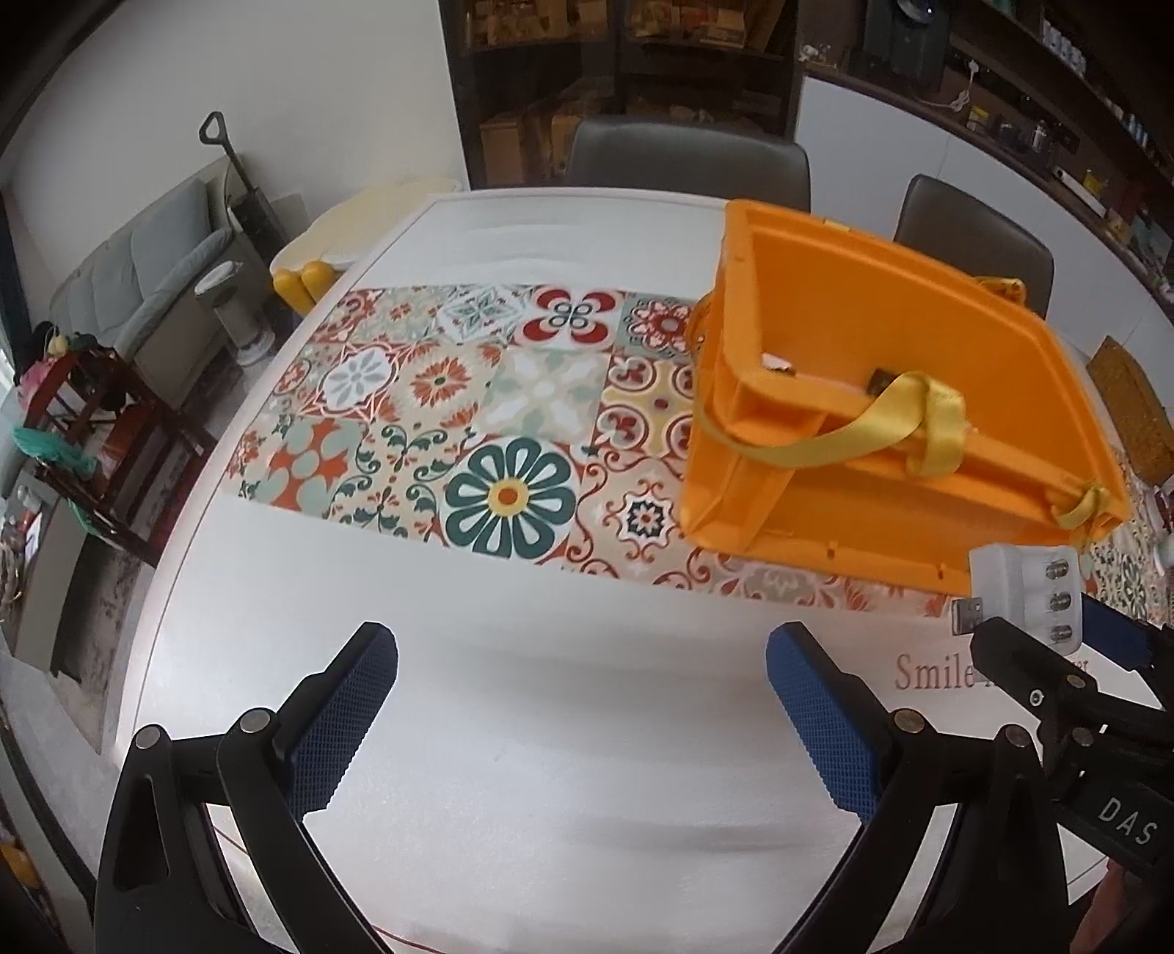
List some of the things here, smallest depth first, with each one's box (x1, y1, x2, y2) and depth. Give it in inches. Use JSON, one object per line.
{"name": "yellow strap", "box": [694, 372, 967, 477], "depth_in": 5.4}
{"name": "patterned table runner", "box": [221, 285, 1167, 622], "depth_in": 13.0}
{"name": "dark leather chair", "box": [565, 116, 810, 211], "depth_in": 21.0}
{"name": "cardboard box", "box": [550, 101, 602, 175], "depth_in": 35.8}
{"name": "cardboard box", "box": [481, 112, 527, 186], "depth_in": 37.0}
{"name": "black vacuum cleaner", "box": [199, 111, 287, 266], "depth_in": 45.6}

